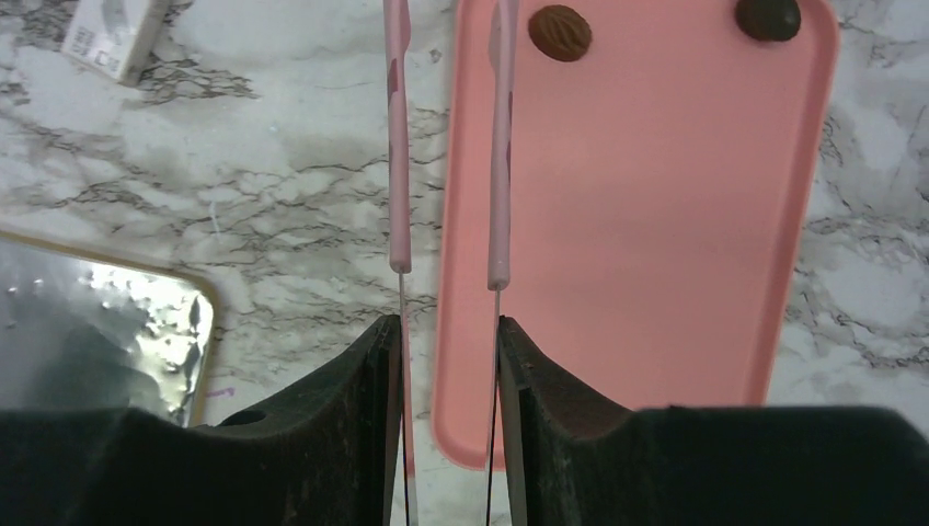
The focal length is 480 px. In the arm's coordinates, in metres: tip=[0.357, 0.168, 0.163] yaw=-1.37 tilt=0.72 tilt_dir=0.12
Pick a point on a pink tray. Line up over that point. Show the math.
Pink tray: pixel (666, 126)
Spot straight below the gripper: (443, 263)
Gap right in the picture: about 0.135 m
Gap up in the picture: about 0.080 m
Picture right, in the arm's axes = (cos(yaw), sin(yaw)) = (cos(-1.37), sin(-1.37)) = (0.199, -0.980)
Picture up, in the arm's axes = (-sin(yaw), cos(yaw)) = (0.980, 0.199)
Move = gap right * picture right + gap up * picture up = 0.135 * (0.199, -0.980) + 0.080 * (0.980, 0.199) = (0.105, -0.116) m
Target = tip + move = (0.357, 0.168) + (0.105, -0.116) = (0.462, 0.052) m
Length of the move = sqrt(0.105^2 + (-0.116)^2) = 0.156 m
Already lined up (within 0.02 m)? 0.156 >= 0.02, so no
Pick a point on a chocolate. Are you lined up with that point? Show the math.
Chocolate: pixel (779, 30)
Spot straight below the gripper: (443, 263)
Gap right in the picture: about 0.192 m
Gap up in the picture: about 0.130 m
Picture right, in the arm's axes = (cos(yaw), sin(yaw)) = (cos(-1.37), sin(-1.37)) = (0.199, -0.980)
Picture up, in the arm's axes = (-sin(yaw), cos(yaw)) = (0.980, 0.199)
Move = gap right * picture right + gap up * picture up = 0.192 * (0.199, -0.980) + 0.130 * (0.980, 0.199) = (0.166, -0.162) m
Target = tip + move = (0.357, 0.168) + (0.166, -0.162) = (0.523, 0.006) m
Length of the move = sqrt(0.166^2 + (-0.162)^2) = 0.232 m
Lined up (within 0.02 m)? 0.232 >= 0.02, so no
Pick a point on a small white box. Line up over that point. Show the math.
Small white box: pixel (114, 26)
Spot straight below the gripper: (443, 263)
Gap right in the picture: about -0.167 m
Gap up in the picture: about 0.129 m
Picture right, in the arm's axes = (cos(yaw), sin(yaw)) = (cos(-1.37), sin(-1.37)) = (0.199, -0.980)
Picture up, in the arm's axes = (-sin(yaw), cos(yaw)) = (0.980, 0.199)
Move = gap right * picture right + gap up * picture up = -0.167 * (0.199, -0.980) + 0.129 * (0.980, 0.199) = (0.093, 0.189) m
Target = tip + move = (0.357, 0.168) + (0.093, 0.189) = (0.450, 0.357) m
Length of the move = sqrt(0.093^2 + 0.189^2) = 0.211 m
Already lined up (within 0.02 m)? 0.211 >= 0.02, so no
